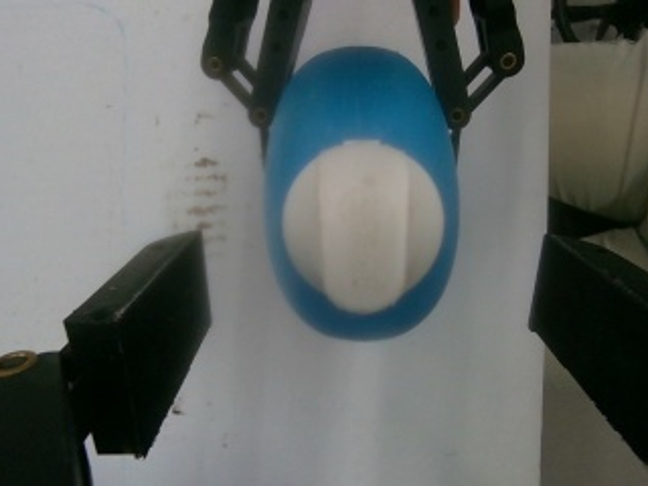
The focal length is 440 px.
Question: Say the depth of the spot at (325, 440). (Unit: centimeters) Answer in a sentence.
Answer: From where the picture was taken, the spot at (325, 440) is about 30.9 cm away.

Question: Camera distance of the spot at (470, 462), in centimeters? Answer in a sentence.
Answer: Along the camera's viewing axis, the spot at (470, 462) is 30.1 cm out.

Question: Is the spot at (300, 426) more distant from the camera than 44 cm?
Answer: No

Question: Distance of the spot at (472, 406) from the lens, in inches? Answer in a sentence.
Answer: The depth of the spot at (472, 406) is 11.9 in.

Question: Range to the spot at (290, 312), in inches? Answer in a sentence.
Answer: Relative to the camera, the spot at (290, 312) sits at a depth of 12.2 in.

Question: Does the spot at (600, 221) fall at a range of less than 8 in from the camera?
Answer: No

